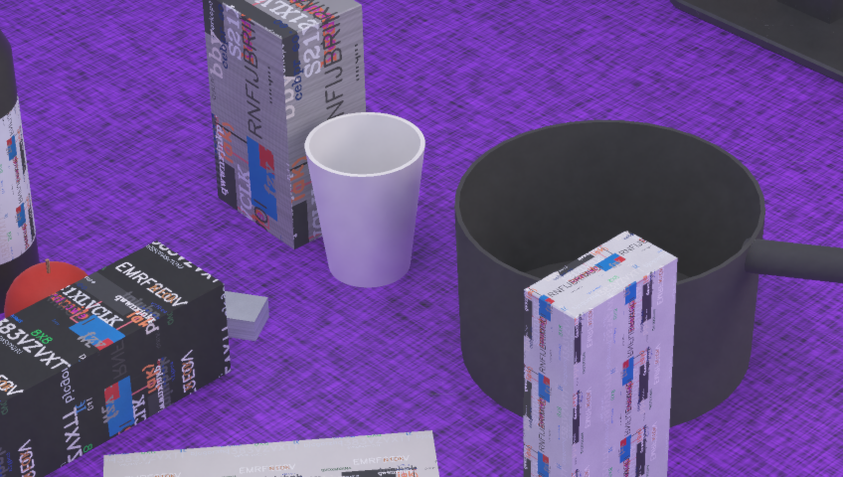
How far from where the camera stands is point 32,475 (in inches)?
60.98

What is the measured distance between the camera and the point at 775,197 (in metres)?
1.802

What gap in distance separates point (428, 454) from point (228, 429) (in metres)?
0.132

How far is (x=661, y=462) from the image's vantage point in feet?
4.909

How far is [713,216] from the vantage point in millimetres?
1673

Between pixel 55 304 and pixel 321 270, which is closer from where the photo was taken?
pixel 55 304

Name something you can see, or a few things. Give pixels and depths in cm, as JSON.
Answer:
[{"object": "pot", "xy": [596, 199], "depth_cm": 170.9}, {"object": "box", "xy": [278, 100], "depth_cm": 169.4}]

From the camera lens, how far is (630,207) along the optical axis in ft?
5.607

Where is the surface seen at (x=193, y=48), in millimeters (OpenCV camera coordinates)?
(-184, -154, 1997)

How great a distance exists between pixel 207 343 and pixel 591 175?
11.51 inches

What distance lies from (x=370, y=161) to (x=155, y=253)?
18.5cm

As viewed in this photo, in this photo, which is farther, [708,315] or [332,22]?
[332,22]

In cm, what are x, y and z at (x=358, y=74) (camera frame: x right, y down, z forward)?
(-4.4, -11.5, 172.4)

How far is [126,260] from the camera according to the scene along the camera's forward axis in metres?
1.624

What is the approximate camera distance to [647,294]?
1.409m

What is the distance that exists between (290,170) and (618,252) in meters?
0.368

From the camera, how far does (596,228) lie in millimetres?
1722

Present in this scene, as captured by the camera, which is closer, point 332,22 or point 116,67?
point 332,22
